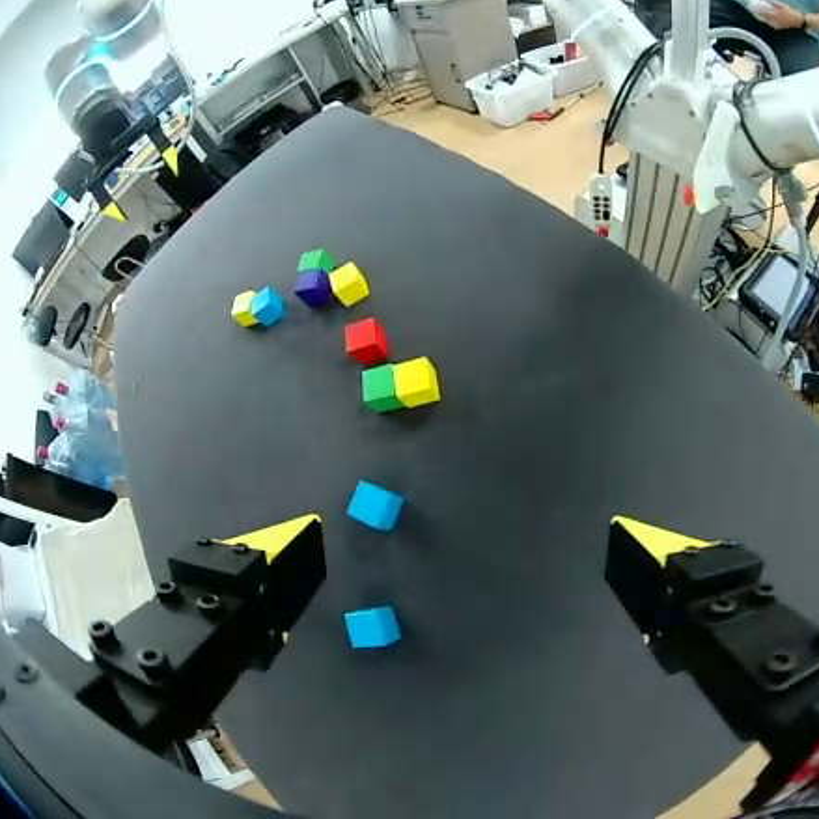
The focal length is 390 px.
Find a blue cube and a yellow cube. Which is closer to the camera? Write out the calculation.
Blue cube: pixel (374, 506), depth ~ 29.1 cm
Yellow cube: pixel (415, 375), depth ~ 32.8 cm
Depths: 29.1 < 32.8
Answer: blue cube
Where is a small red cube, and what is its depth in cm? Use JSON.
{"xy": [364, 334], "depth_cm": 35.7}
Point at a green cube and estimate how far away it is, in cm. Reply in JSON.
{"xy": [377, 379], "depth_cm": 33.5}
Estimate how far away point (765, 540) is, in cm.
22.9
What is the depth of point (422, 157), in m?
0.505
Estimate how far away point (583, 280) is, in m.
0.361
